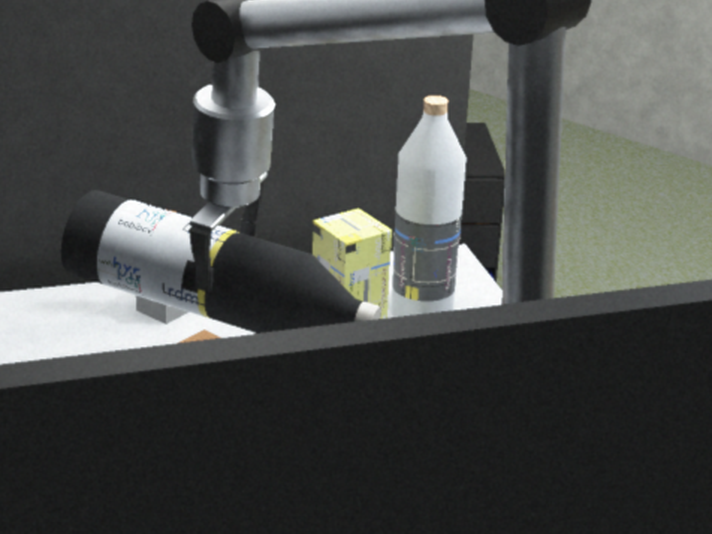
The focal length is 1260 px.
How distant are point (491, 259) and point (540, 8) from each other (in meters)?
1.854

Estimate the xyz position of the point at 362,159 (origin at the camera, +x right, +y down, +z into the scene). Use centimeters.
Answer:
(1.0, -16.2, 189.0)

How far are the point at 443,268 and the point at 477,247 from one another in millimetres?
1004

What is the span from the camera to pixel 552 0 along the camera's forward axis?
2.787ft

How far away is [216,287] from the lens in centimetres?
118.2

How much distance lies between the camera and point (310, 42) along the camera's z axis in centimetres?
102.0

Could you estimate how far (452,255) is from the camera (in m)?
1.681

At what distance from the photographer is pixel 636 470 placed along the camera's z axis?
0.683 m

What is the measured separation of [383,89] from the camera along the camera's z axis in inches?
72.67

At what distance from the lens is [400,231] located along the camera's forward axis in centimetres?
167.1

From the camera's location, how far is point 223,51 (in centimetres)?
106.1

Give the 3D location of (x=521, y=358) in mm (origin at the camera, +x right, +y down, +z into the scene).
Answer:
(82, 45, 625)

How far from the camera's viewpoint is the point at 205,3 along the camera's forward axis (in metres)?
1.056

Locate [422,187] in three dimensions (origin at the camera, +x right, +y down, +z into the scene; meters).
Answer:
(0.086, -0.102, 1.620)

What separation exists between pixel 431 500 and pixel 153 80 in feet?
3.930

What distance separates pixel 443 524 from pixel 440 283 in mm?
1036
